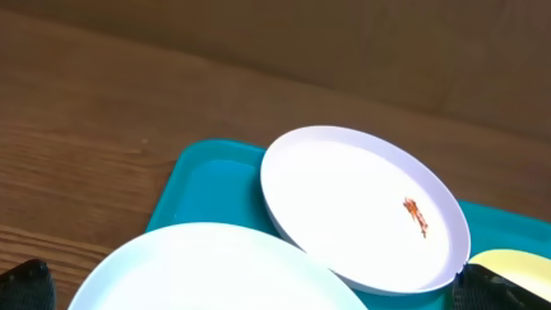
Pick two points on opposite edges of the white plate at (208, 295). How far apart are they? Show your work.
Actual size ≈ 16.8 cm
Opposite edges: (77, 294), (353, 294)
Apparent size = 353 − 77 = 276 px
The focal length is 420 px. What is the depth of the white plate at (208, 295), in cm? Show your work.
Distance = focal length × actual size / apparent size = 420 × 16.8 / 276 = 25.6 cm
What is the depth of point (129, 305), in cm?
23.2
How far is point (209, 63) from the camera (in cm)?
58.3
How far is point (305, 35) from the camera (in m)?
0.577
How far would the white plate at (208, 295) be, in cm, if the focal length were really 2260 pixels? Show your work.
Distance = focal length × actual size / apparent size = 2260 × 16.8 / 276 = 137.6 cm
